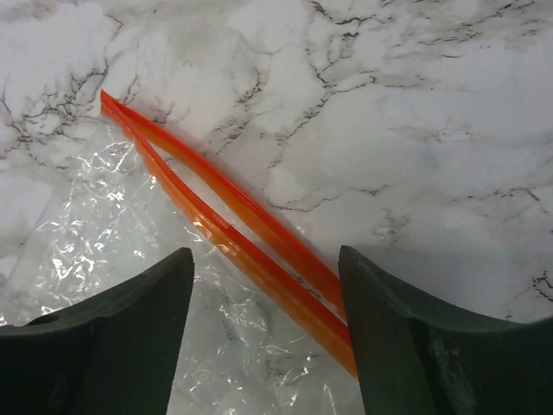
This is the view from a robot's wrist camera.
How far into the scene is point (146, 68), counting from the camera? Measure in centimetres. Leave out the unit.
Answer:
19.4
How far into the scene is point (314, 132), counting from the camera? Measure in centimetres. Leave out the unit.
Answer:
15.9
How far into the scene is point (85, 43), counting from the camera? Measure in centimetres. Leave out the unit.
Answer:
21.1
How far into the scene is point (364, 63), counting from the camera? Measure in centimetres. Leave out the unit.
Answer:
15.2
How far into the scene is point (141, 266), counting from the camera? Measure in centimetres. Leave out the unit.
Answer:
19.3
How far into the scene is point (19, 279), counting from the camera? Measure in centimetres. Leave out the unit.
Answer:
22.8
